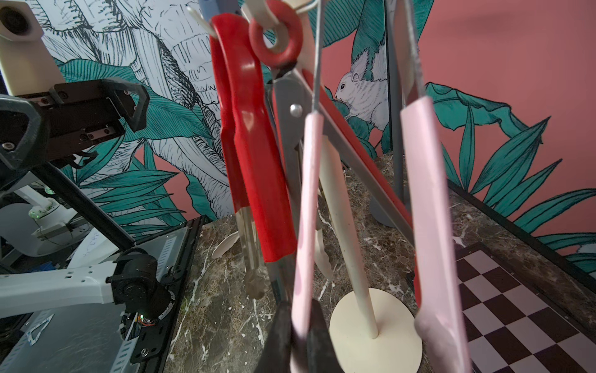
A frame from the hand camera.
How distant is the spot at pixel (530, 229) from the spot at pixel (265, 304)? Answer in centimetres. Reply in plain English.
The spot at pixel (265, 304) and the spot at pixel (530, 229) are 54 cm apart.
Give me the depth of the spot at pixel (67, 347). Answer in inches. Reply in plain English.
The spot at pixel (67, 347) lies at roughly 20 in from the camera.
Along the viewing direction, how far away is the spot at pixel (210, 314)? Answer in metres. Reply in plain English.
The z-distance from the camera to the spot at pixel (210, 314) is 0.46 m.
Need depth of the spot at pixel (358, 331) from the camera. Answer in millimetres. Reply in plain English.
The camera is separated from the spot at pixel (358, 331) by 345 mm.
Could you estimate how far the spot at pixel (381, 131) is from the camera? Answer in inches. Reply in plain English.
The spot at pixel (381, 131) is at a depth of 28 in.
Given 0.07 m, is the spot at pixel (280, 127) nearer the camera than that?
no
